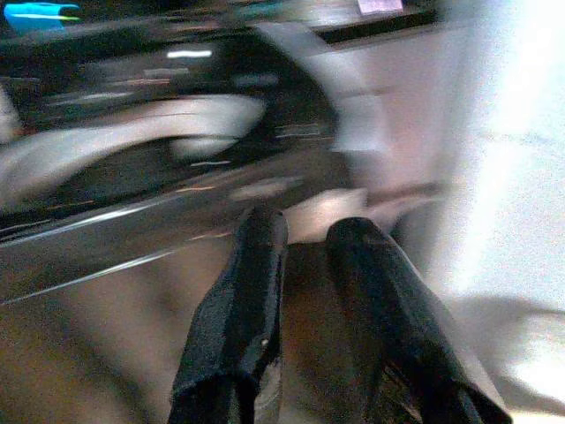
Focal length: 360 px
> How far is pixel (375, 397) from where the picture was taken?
2.6 in
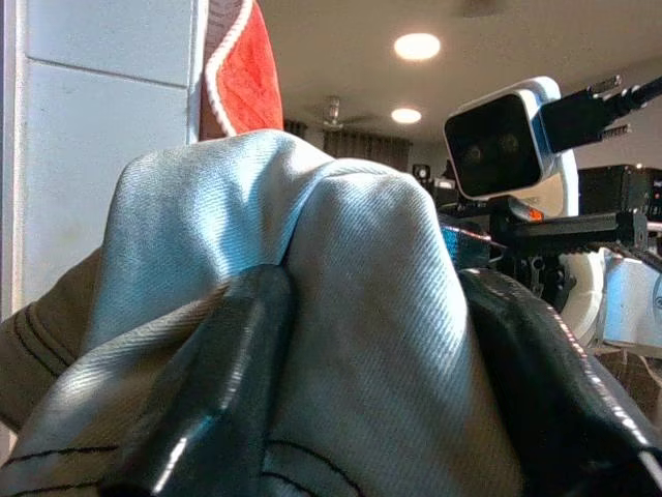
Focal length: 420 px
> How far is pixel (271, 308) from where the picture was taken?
3.2 in
